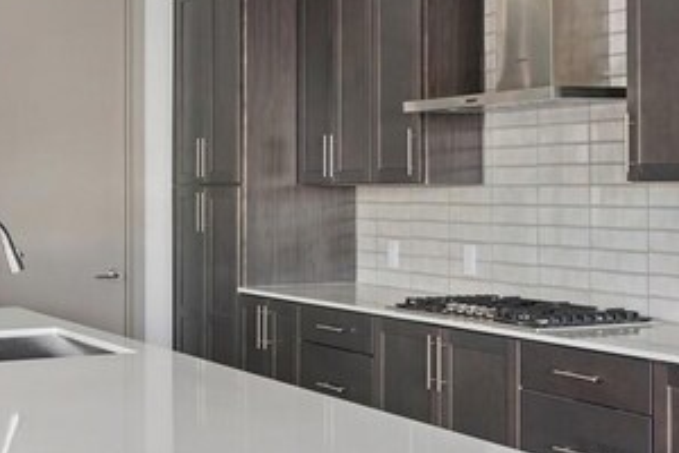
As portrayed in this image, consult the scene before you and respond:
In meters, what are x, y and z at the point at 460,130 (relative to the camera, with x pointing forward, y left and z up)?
(5.10, -0.48, 0.38)

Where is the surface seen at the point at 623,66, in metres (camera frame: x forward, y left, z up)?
(4.36, -0.97, 0.54)

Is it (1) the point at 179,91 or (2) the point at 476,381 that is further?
(1) the point at 179,91

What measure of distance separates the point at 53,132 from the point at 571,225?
2.88 m

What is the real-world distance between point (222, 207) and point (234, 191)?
0.49 feet

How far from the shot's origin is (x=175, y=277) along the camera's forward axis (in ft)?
21.6

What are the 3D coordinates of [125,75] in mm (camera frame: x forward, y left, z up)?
(6546, 1079, 760)

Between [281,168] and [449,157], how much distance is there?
3.61 feet

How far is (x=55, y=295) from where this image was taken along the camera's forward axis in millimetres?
6404

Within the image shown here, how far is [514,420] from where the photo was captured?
3978 mm

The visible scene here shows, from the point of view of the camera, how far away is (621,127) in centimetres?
438

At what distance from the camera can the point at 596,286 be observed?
454 cm

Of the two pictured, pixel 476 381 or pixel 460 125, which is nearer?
pixel 476 381

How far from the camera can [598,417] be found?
3.63 metres

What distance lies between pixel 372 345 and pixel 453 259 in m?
0.77

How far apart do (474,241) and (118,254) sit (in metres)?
2.13

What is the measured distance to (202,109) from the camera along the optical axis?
20.5 feet

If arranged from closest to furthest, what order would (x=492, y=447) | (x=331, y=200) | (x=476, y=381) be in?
1. (x=492, y=447)
2. (x=476, y=381)
3. (x=331, y=200)

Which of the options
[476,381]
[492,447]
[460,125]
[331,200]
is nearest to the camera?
[492,447]

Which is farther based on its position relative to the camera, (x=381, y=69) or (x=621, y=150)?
(x=381, y=69)

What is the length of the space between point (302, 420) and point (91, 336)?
1.63m

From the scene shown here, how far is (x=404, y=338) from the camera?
455 cm

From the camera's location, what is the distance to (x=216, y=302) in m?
6.06
